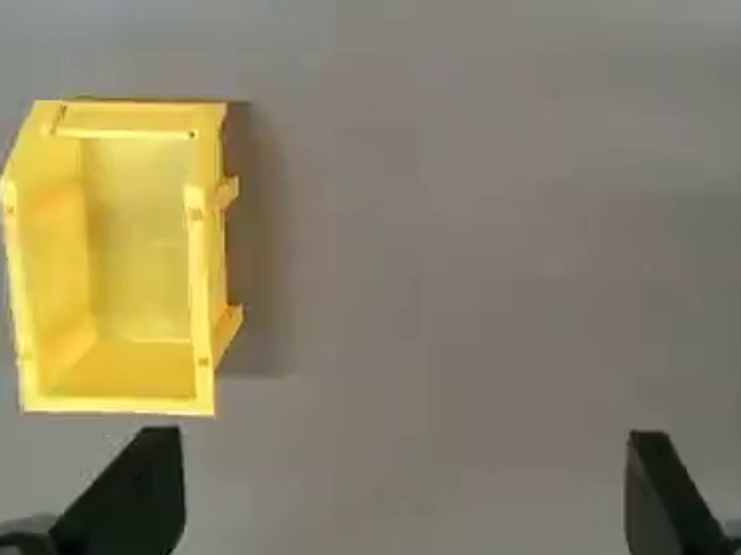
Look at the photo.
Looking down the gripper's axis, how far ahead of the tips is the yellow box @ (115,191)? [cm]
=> Roughly 34.5 cm.
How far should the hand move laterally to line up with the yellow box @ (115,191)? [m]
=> My estimate is 0.214 m left.
